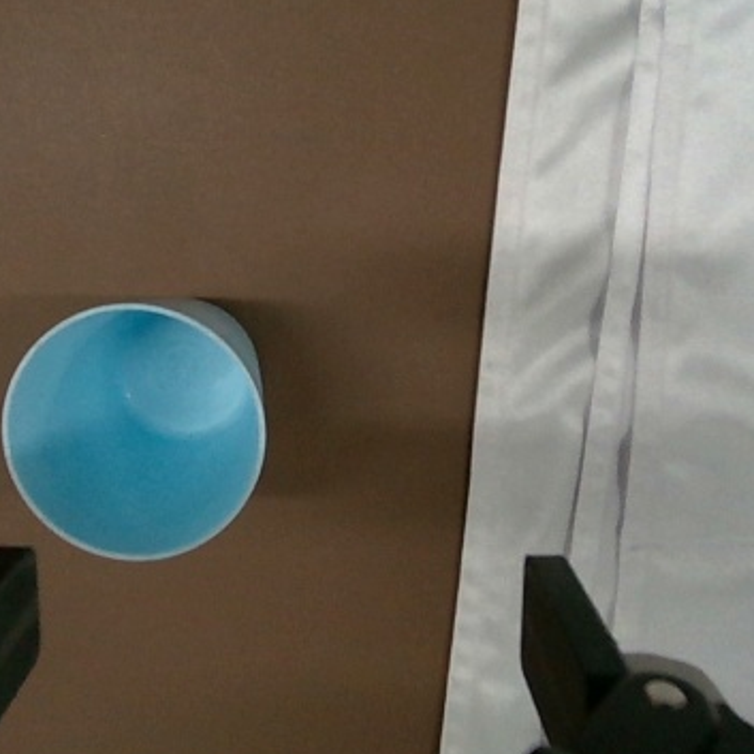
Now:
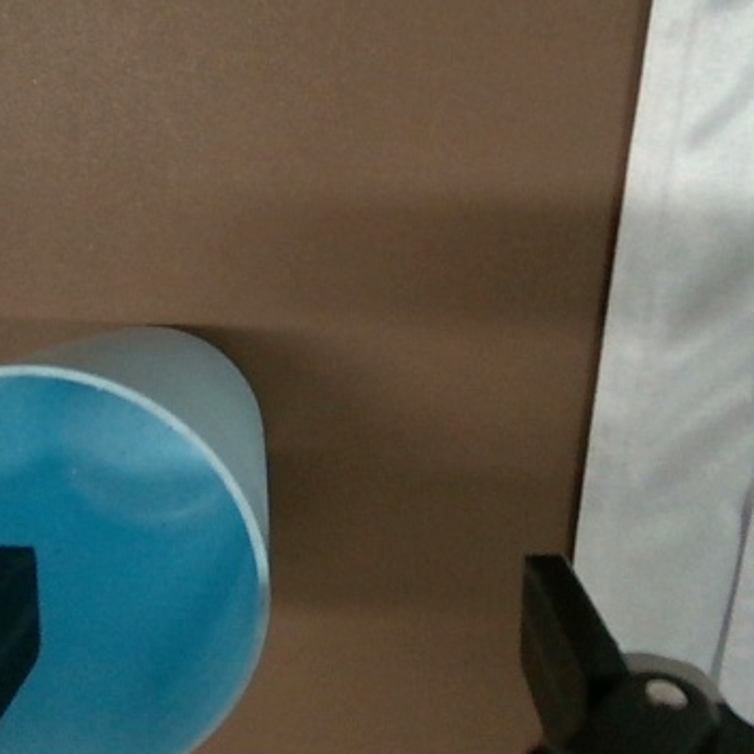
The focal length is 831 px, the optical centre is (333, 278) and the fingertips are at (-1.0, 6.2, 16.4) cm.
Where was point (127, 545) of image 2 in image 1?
[168, 449]
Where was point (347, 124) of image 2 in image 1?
[312, 163]
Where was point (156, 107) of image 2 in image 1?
[186, 153]
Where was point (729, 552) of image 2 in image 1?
[575, 446]
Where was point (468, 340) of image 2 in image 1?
[397, 308]
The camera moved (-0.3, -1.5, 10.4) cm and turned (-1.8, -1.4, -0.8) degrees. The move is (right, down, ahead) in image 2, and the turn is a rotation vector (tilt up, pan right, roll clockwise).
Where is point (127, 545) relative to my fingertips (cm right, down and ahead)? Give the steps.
Match in image 1: (168, 449)
Lens distortion: small
Corrected for the turn = (168, 449) rotated by (1.8, 1.4, 0.8) degrees = (188, 419)
Shift in y = 419 − 545 = -126 px
Pixels from centre = 419 − 278 = 141 px
Depth = (focal length × move down − pixels from centre × move ahead) ÷ shift = (831 × (-1.5) − 141 × 10.4) ÷ (-126) = (-1246.5 − 1466.4) ÷ (-126) = -2712.9 ÷ (-126) = 21.5 cm
Right of the camera = (x − centre x) × depth ÷ focal length = (127 − 333) × 21.5 ÷ 831 = -5.3 cm
Down from the camera = (y − centre y) × depth ÷ focal length = (545 − 278) × 21.5 ÷ 831 = 6.9 cm
Offset = (right, down, depth) − fingertips = (-5.3, 6.9, 21.5) − (-1.0, 6.2, 16.4) = (-4.3, 0.7, 5.1) cm
Between the fingers? no
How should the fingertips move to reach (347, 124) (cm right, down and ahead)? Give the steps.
Match in image 1: (312, 163)
Lens distortion: small
Corrected for the turn = (312, 163) rotated by (1.8, 1.4, 0.8) degrees = (334, 136)
Shift in x = 334 − 347 = -13 px
Pixels from centre = 334 − 333 = 1 px
Depth = (focal length × move right − pixels from centre × move ahead) ÷ shift = (831 × (-0.3) − 1 × 10.4) ÷ (-13) = (-249.3 − 10.4) ÷ (-13) = -259.7 ÷ (-13) = 20.0 cm
Right of the camera = (x − centre x) × depth ÷ focal length = (347 − 333) × 20.0 ÷ 831 = 0.3 cm
Down from the camera = (y − centre y) × depth ÷ focal length = (124 − 278) × 20.0 ÷ 831 = -3.7 cm
Offset = (right, down, depth) − fingertips = (0.3, -3.7, 20.0) − (-1.0, 6.2, 16.4) = (1.3, -9.9, 3.6) cm
Between the fingers? no
